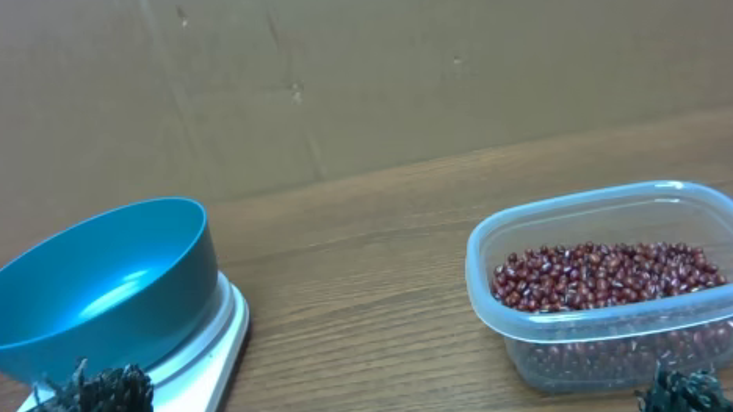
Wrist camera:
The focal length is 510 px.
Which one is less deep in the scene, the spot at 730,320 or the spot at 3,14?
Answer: The spot at 730,320
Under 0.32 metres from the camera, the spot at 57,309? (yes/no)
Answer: No
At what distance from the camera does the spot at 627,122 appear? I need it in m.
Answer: ~0.574 metres
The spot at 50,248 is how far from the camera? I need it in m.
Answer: ~0.419 metres
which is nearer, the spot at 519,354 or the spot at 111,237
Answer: The spot at 519,354
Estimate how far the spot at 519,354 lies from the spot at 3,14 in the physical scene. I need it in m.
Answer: ~0.663 metres
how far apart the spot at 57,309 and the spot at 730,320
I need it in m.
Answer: ~0.458 metres
